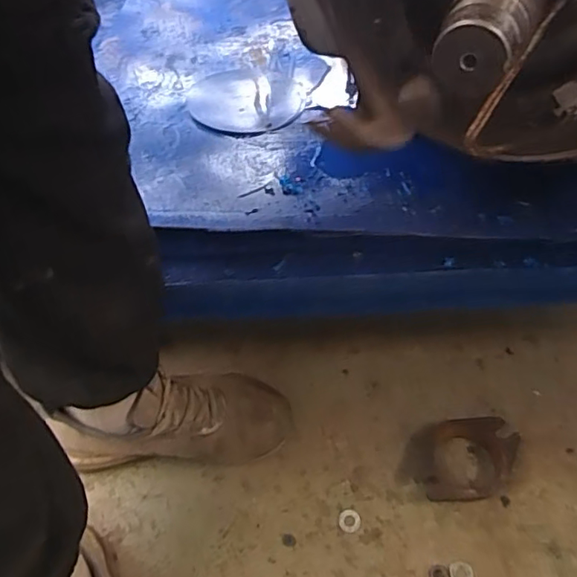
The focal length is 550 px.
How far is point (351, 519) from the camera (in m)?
0.625
